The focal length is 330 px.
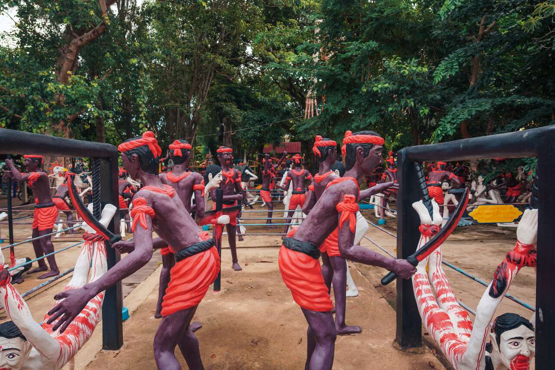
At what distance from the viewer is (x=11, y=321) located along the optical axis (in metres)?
1.88

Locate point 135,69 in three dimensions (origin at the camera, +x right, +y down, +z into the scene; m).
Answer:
(-5.29, -4.31, 12.33)

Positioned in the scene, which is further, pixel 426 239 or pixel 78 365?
pixel 78 365

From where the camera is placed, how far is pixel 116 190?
134 inches

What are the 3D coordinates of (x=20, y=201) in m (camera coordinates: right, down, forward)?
(-13.96, 0.90, 17.92)

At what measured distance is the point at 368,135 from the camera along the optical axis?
8.39 ft

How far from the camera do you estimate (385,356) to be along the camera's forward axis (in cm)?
322

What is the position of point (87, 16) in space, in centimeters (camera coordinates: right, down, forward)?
(-610, -541, 1058)

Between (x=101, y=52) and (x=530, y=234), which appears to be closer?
(x=530, y=234)

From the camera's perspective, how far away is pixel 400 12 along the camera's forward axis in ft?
36.5

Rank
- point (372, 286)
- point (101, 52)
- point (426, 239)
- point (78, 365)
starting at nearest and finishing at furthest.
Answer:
point (426, 239) → point (78, 365) → point (372, 286) → point (101, 52)

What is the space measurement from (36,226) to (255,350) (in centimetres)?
512

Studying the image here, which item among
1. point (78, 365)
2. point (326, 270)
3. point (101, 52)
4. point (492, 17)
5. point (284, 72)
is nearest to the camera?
point (78, 365)

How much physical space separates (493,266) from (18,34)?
15341mm

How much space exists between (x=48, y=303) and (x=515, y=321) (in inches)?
217

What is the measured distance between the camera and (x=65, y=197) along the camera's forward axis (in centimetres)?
844

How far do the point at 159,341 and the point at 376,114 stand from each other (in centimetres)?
997

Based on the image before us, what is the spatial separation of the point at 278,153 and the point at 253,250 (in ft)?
61.7

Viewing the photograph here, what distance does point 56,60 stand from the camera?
11.9 meters

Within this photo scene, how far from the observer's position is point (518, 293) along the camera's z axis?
4.98 meters

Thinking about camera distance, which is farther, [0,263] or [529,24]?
[529,24]

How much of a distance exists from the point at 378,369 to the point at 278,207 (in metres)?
12.1

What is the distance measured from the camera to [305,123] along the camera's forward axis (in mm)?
15148
